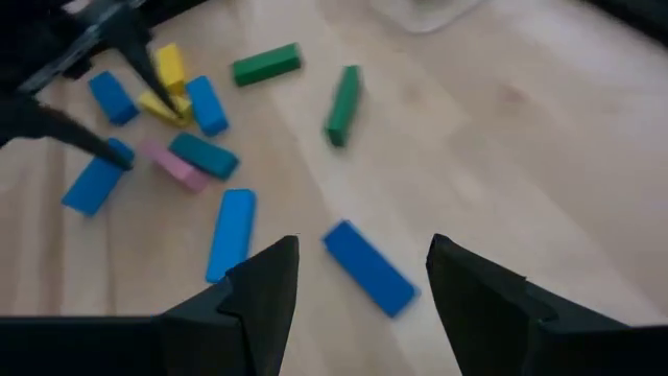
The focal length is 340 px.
**If the camera may only move in a straight line, which of the blue block @ <390, 290> or the green block @ <261, 67> is the shorter trip to bump?**
the blue block

**Between the pink block @ <191, 177> and the blue block @ <390, 290>, which would max() with key set to pixel x return, the blue block @ <390, 290> or the pink block @ <191, 177>?**
the blue block

**To move the pink block @ <191, 177> toward the frame edge it is already nearest, should the wrist yaw right or left?**
right

